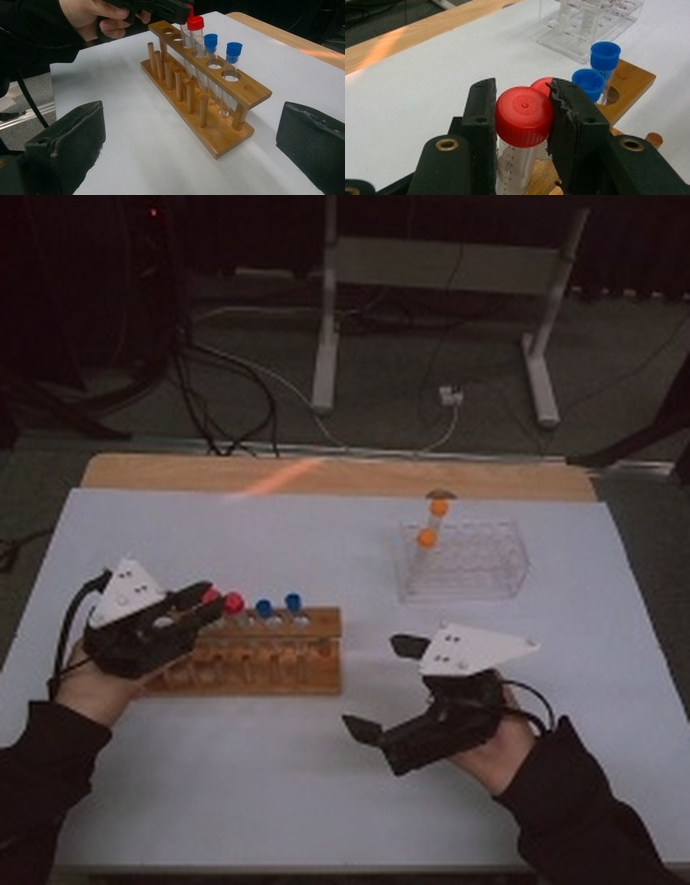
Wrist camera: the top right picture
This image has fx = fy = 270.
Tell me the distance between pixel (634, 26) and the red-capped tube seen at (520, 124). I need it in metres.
0.398m
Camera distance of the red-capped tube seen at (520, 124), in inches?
3.5in
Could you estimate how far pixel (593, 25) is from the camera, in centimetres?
32.7cm
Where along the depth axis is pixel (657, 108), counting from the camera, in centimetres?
30.1cm
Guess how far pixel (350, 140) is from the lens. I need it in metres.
0.254m
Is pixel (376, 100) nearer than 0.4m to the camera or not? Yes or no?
yes
